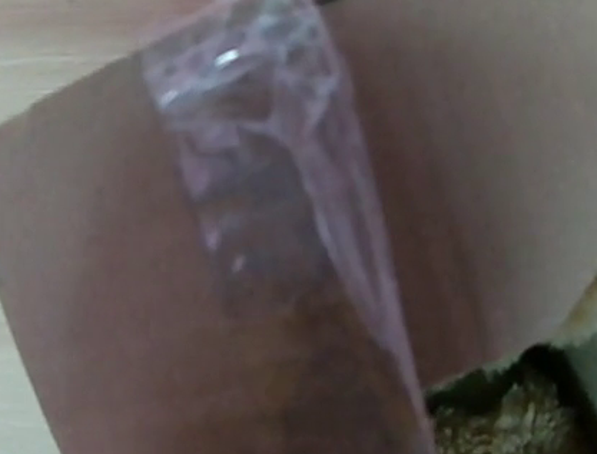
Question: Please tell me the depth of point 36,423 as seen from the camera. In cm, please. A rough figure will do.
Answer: Roughly 26 centimetres.

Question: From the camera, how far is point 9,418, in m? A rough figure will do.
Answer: I'd estimate 0.26 metres.

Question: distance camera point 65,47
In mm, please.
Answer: I'd estimate 249 millimetres.

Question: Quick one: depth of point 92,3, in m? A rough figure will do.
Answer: Somewhere near 0.25 metres.

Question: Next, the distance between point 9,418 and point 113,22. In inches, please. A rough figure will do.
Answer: Somewhere around 8 inches.

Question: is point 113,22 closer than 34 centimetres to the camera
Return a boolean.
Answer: true

